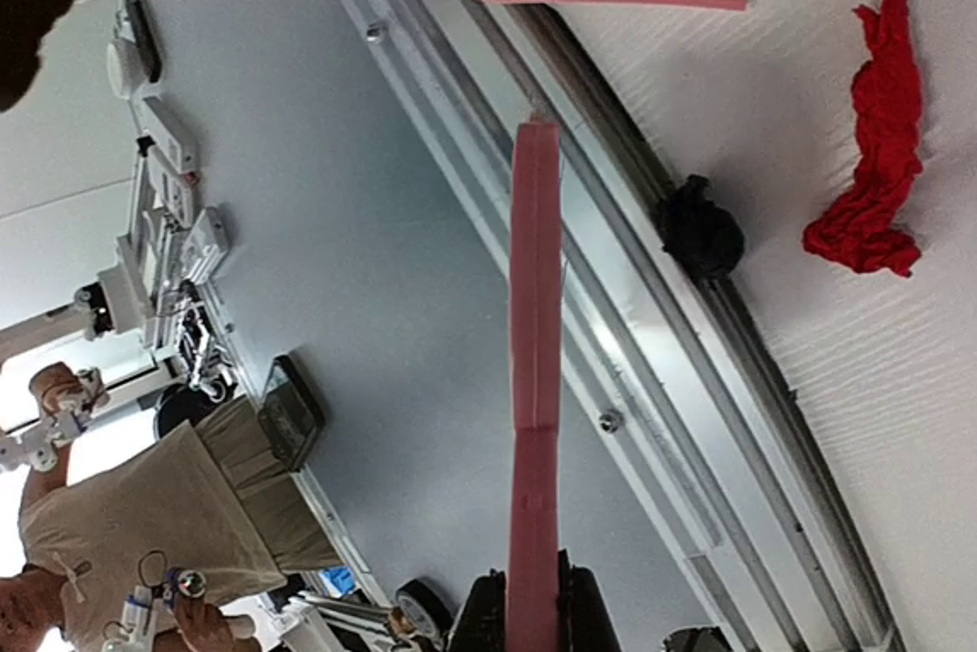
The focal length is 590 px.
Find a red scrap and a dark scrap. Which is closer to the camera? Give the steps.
Red scrap: pixel (870, 147), depth ≈ 17.3 cm
Dark scrap: pixel (699, 226), depth ≈ 21.3 cm
Depths: 17.3 < 21.3
Closer to the camera: red scrap
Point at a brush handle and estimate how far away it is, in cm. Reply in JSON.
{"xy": [532, 405], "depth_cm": 11.0}
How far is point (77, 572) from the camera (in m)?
0.632
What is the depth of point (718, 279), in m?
0.235
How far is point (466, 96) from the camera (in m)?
0.276
